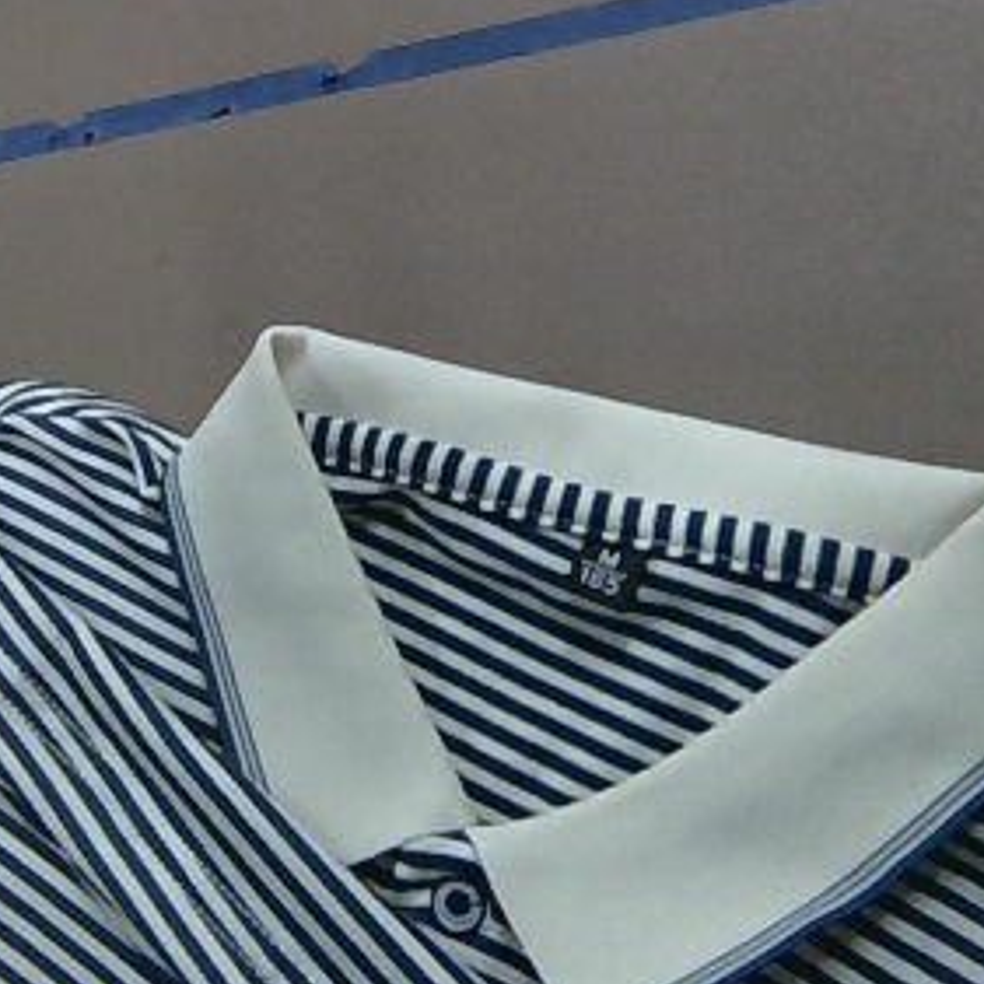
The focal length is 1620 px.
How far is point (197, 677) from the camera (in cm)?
36.0
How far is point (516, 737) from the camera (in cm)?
33.8
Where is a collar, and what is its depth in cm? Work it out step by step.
Pixel: (646, 891)
Endpoints: (207, 634), (980, 800)
Size in the image = sqrt((980 - 207)^2 + (800 - 634)^2) = 791 px
Physical size: about 16.2 cm
Distance = focal length * physical size / size in the image = 1620 * 16.2 / 791 = 33.2 cm
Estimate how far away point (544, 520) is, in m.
0.34
